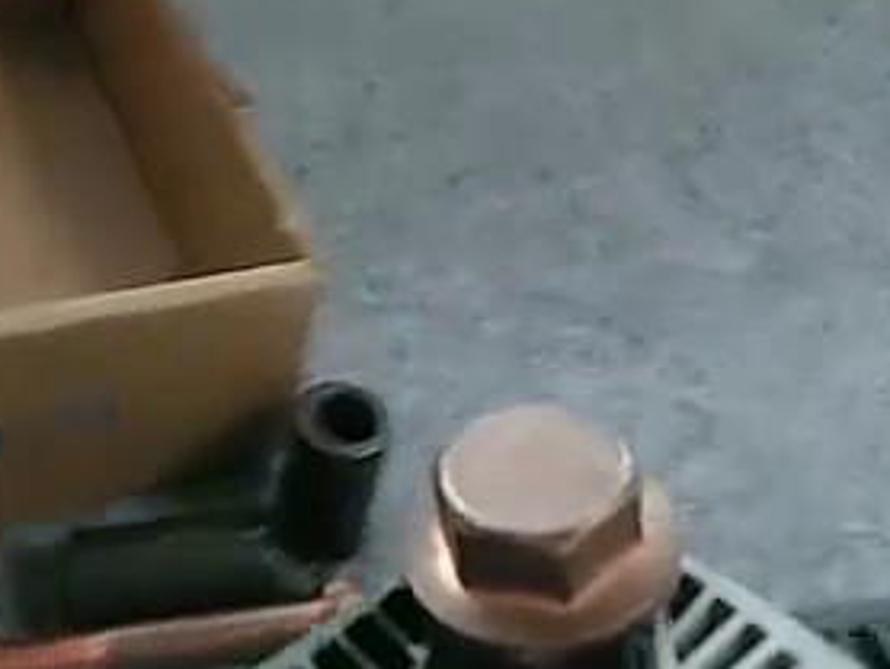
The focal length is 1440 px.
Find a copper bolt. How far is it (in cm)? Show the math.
Pixel: (549, 552)
Edge pixels: (438, 499), (678, 568)
Size in the image = √((678 − 438)² + (568 − 499)²) = 250 px
Real size ≈ 1.9 cm
Depth = focal length × real size ÷ size in the image = 1440 × 1.9 ÷ 250 = 10.9 cm
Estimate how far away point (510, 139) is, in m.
0.375
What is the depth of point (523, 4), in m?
0.422
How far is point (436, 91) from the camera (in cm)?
38.1
